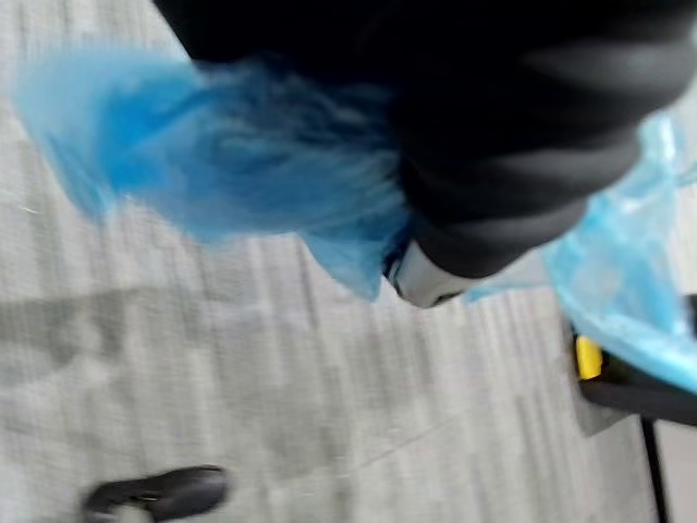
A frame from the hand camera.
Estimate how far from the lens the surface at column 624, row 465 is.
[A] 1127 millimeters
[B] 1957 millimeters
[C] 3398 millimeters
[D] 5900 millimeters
A
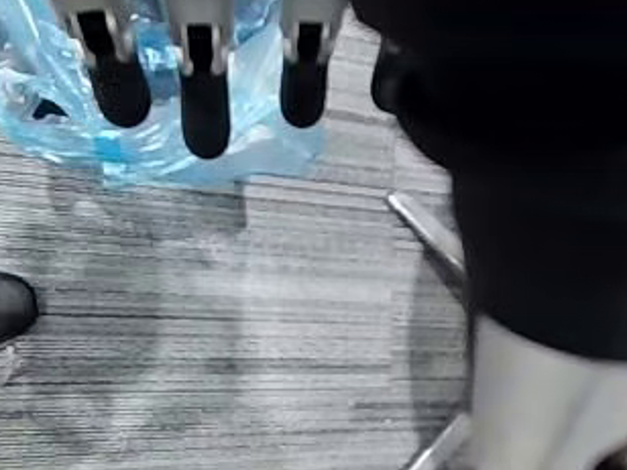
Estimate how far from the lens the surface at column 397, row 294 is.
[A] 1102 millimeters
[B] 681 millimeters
B
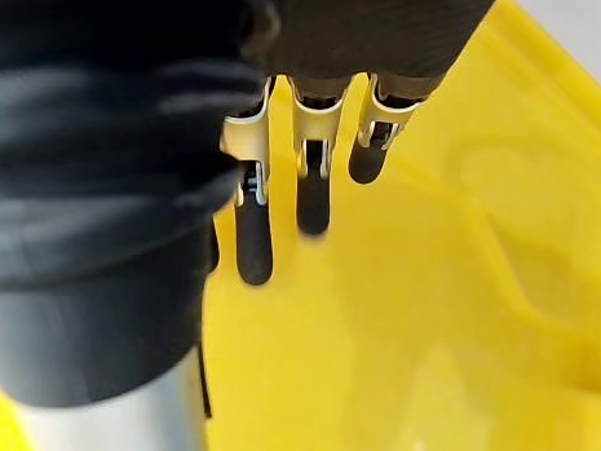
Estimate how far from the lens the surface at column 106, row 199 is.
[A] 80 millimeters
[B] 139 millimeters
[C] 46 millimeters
C
